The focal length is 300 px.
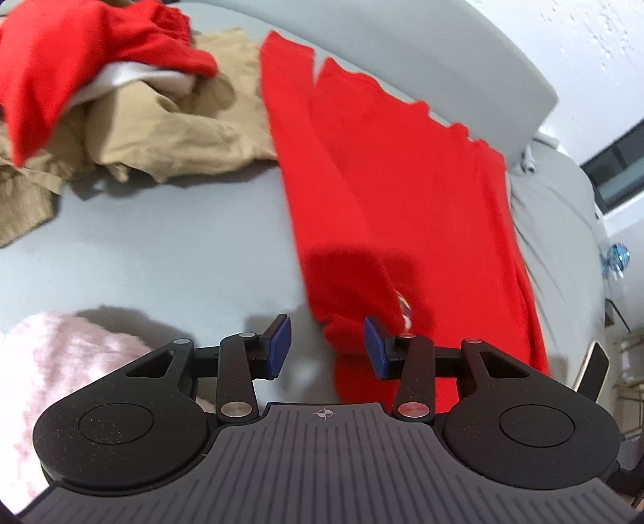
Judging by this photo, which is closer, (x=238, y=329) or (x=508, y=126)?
(x=238, y=329)

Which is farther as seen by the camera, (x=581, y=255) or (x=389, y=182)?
(x=581, y=255)

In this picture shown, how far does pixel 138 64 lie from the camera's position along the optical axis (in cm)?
15.0

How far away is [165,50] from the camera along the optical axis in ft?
0.546

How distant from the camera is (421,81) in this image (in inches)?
18.60

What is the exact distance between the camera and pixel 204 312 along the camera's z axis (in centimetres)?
18.5

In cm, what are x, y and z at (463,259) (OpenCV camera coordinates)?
(15.4, 0.1, 32.5)

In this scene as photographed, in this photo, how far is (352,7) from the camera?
0.393 m

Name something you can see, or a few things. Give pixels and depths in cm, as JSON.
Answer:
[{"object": "grey sofa seat", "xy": [160, 250], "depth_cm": 18.7}]

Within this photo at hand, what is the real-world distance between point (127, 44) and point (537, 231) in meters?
0.663

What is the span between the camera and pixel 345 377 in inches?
8.02

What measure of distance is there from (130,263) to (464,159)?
0.472m

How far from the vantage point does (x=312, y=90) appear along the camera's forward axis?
1.133ft

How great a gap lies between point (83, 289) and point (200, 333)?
0.089 meters

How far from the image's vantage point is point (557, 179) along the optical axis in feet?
1.733

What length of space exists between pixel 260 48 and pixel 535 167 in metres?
0.608

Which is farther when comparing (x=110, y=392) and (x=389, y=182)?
(x=389, y=182)

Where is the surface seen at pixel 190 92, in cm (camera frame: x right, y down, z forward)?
(-13.2, -15.7, 23.4)
